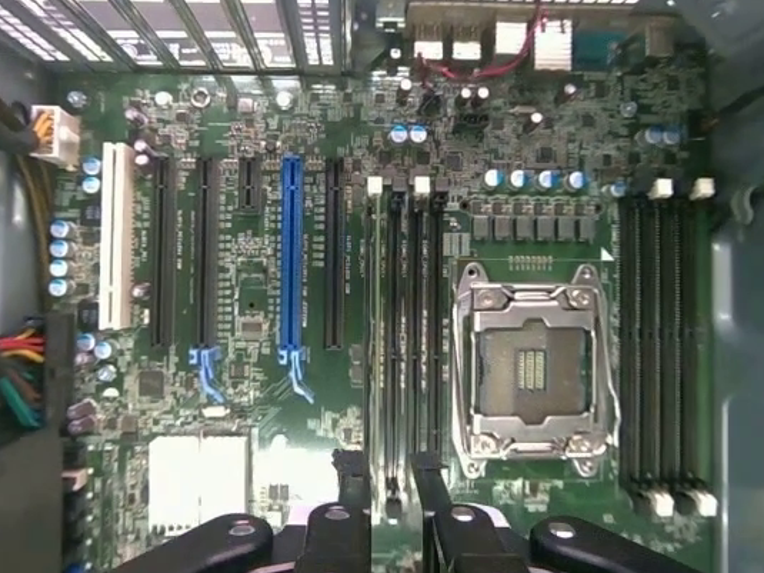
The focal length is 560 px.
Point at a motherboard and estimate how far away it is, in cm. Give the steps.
Location: (396, 265)
Edges: (79, 336), (708, 308)
Apparent size = √((708 - 79)² + (336 - 308)²) = 630 px
True size ≈ 30.4 cm
Depth = focal length × true size / apparent size = 560 × 30.4 / 630 = 27.0 cm
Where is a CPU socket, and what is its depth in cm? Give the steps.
Location: (531, 382)
Edges: (534, 283), (534, 459)
Apparent size = 459 - 283 = 176 px
True size ≈ 8.4 cm
Depth = focal length × true size / apparent size = 560 × 8.4 / 176 = 26.7 cm
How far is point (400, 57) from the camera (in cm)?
27.0
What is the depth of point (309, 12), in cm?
21.0
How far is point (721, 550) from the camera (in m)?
0.269
